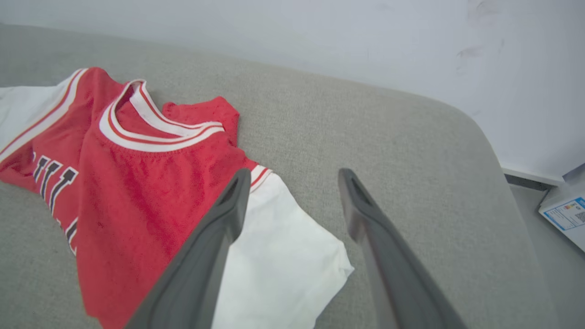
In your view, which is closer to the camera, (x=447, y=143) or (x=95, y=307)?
(x=95, y=307)

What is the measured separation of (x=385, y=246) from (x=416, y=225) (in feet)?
0.627

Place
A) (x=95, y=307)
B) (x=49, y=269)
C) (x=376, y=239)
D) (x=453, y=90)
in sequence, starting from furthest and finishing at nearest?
1. (x=453, y=90)
2. (x=49, y=269)
3. (x=95, y=307)
4. (x=376, y=239)

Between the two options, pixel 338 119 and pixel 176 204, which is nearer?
pixel 176 204

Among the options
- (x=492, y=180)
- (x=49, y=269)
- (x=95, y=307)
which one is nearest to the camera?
(x=95, y=307)

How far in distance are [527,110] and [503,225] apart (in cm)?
48.5

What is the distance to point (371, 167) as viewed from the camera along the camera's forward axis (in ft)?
0.870

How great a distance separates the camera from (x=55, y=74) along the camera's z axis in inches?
12.32

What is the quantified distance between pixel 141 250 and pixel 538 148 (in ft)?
3.028

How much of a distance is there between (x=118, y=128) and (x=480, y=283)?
382 mm

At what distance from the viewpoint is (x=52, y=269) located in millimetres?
172

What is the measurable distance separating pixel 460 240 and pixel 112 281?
1.009 feet

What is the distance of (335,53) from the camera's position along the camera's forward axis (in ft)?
1.749

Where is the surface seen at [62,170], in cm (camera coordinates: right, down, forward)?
(-20.7, 0.8, 19.3)

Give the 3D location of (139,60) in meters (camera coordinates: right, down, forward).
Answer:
(-0.246, -0.165, 0.355)

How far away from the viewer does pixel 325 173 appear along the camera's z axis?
25.1 cm

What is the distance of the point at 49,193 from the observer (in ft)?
0.606

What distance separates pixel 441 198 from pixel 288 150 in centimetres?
18.4

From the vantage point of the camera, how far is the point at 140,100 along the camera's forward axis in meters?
0.257

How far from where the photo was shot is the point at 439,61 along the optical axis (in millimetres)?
491

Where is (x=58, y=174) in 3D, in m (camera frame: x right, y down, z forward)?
(-0.209, 0.011, 0.191)

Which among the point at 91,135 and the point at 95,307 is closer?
the point at 95,307

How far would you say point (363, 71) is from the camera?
21.68 inches
